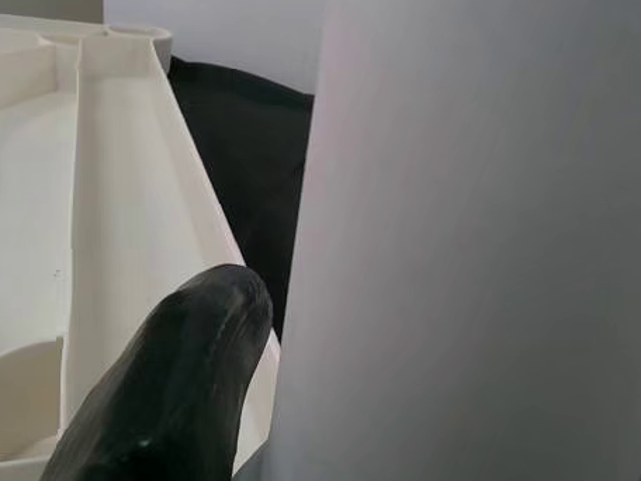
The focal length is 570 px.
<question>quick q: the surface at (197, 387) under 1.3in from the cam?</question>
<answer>nope</answer>
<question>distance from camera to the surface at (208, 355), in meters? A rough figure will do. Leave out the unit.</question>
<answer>0.07</answer>
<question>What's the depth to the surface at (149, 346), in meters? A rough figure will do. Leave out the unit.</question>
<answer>0.07</answer>
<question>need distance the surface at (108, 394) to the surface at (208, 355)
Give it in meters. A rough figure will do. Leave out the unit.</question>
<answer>0.01</answer>
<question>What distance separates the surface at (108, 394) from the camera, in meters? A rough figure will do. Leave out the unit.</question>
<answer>0.06</answer>
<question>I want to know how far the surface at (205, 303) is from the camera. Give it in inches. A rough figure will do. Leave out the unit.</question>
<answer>3</answer>
